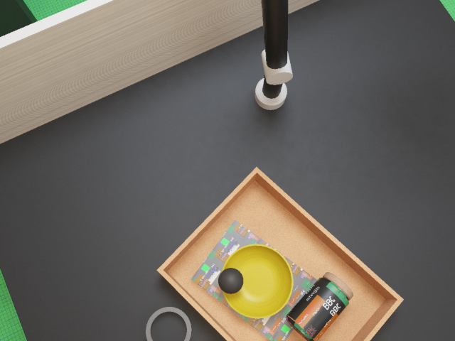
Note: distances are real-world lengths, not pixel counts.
range the spot at pixel x=282, y=327 to the spot at pixel x=421, y=80 = 0.673 m
lens-to-bowl @ x=260, y=281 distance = 0.988 m
lens-to-jar @ x=320, y=307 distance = 0.915 m
the spot at pixel x=293, y=41 vs the ball @ x=230, y=280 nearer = the ball @ x=230, y=280
Distance (the bowl @ x=260, y=281, the jar @ x=320, y=307) = 0.138 m
3D dist the spot at pixel x=104, y=141 to the ball @ x=230, y=280 = 0.446 m
